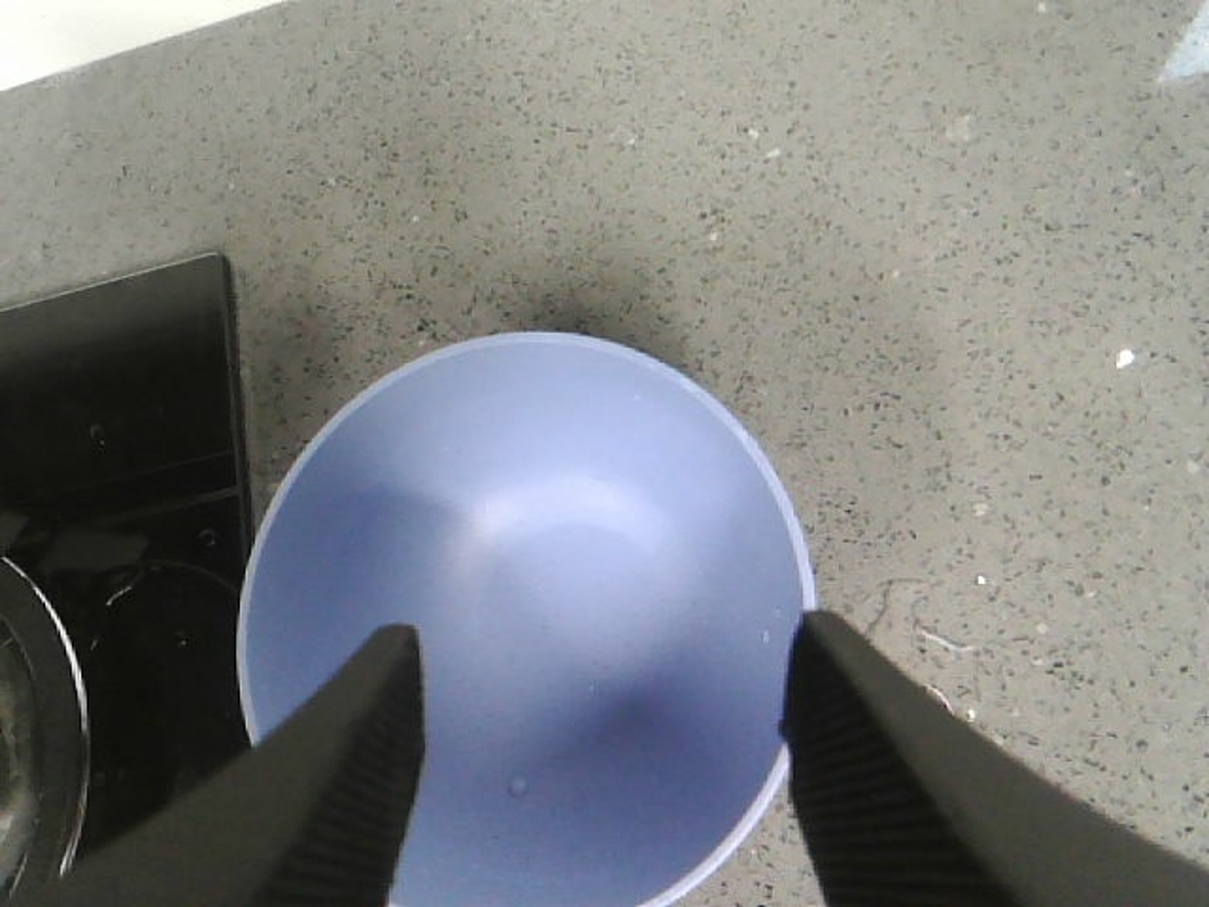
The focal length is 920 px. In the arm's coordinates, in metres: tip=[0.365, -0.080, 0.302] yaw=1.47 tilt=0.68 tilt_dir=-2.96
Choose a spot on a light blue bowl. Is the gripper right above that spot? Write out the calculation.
Light blue bowl: at (520, 605)
Where the gripper would land: (735, 695)
Gap right in the image ≈ -0.070 m
Gap up in the image ≈ 0.031 m
Image right, in the arm's axes = (cos(yaw), sin(yaw)) = (cos(1.47), sin(1.47)) = (0.101, 0.995)
Image up, in the arm's axes = (-sin(yaw), cos(yaw)) = (-0.995, 0.101)
Move = gap right × image right + gap up × image up = -0.070 × (0.101, 0.995) + 0.031 × (-0.995, 0.101) = (-0.038, -0.067) m
Goal = tip + move = (0.365, -0.080) + (-0.038, -0.067) = (0.327, -0.147) m
Length of the move = √((-0.038)² + (-0.067)²) = 0.077 m
Lined up (within 0.02 m)? 0.077 ≥ 0.02, so no
